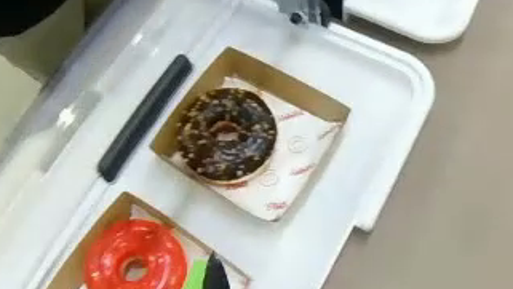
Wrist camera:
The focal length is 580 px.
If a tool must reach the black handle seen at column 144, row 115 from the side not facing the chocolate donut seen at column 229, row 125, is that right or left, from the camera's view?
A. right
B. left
B.
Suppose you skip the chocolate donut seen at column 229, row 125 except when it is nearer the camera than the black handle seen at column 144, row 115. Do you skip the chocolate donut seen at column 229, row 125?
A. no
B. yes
B.
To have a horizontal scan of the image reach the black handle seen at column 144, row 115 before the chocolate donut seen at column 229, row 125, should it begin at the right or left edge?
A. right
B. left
B.
